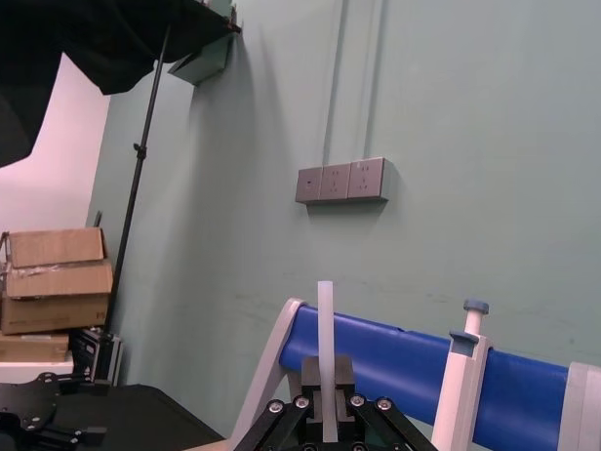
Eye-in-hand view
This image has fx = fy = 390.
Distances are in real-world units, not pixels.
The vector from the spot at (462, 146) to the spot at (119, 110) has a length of 225.1 cm.
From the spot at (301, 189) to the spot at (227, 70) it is 75.1 cm.
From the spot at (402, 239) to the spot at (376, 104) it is 33.9 cm.
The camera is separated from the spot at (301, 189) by 99.2 cm.
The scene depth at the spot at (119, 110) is 238.2 cm.
